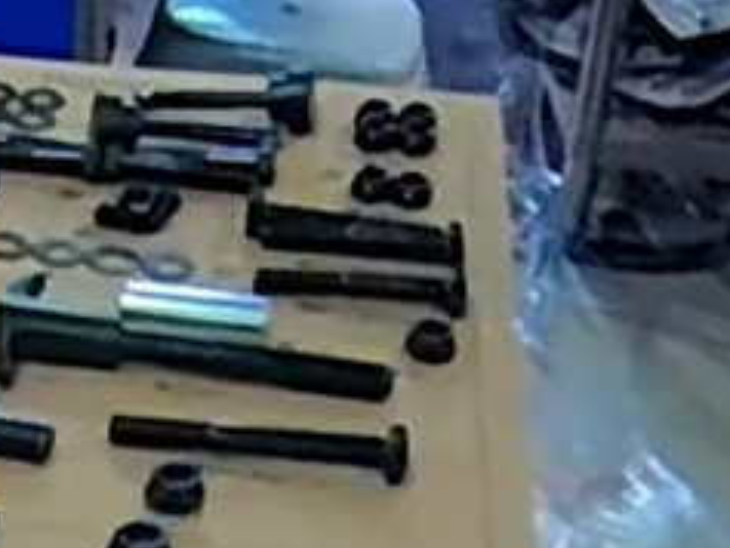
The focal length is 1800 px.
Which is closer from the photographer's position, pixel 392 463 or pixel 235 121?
pixel 392 463

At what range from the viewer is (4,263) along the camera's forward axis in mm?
647

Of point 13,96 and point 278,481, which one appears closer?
point 278,481

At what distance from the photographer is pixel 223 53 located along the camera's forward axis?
1.879 metres

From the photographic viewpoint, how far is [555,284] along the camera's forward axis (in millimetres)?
2442

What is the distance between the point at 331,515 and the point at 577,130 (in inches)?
78.41

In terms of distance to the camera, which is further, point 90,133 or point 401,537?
point 90,133

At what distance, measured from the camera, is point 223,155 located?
703 mm

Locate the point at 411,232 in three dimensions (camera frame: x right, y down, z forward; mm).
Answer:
(17, -16, 672)

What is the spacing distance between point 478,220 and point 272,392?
16.0 centimetres

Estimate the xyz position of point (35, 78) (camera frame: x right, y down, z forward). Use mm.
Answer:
(-142, -84, 771)

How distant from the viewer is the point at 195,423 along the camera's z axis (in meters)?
0.550

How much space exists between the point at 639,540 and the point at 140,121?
4.249 ft

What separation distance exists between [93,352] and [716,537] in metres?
1.464

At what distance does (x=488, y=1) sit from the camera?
2.562 metres

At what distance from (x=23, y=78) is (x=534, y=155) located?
181.2cm

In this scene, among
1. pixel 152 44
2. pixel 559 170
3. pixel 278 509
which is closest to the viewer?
pixel 278 509

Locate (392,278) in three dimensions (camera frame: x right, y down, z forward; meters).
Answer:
(0.010, 0.002, 0.646)

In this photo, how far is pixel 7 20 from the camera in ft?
6.237

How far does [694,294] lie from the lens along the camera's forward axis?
2525mm

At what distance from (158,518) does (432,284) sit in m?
0.166

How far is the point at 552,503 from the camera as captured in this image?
190.8cm

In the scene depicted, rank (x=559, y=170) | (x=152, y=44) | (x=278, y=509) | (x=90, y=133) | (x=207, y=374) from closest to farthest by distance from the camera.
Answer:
(x=278, y=509) < (x=207, y=374) < (x=90, y=133) < (x=152, y=44) < (x=559, y=170)
